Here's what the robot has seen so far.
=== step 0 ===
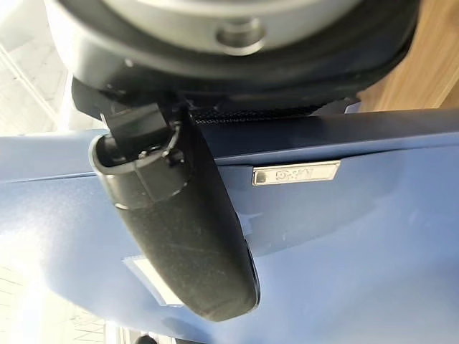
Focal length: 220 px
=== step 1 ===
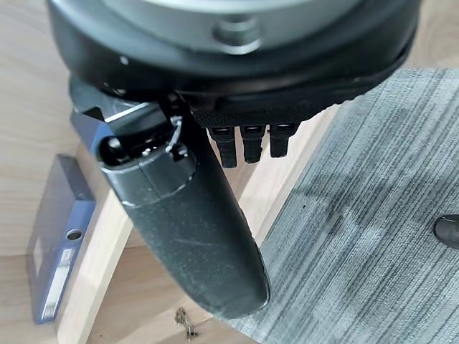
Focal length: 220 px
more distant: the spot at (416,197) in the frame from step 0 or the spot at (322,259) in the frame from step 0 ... spot at (322,259) in the frame from step 0
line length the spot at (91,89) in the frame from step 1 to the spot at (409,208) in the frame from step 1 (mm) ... 595
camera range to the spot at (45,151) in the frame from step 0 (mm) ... 93
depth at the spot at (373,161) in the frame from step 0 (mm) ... 84
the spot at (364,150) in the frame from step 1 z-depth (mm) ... 531
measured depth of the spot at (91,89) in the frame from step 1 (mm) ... 55
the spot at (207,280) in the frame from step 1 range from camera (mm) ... 64
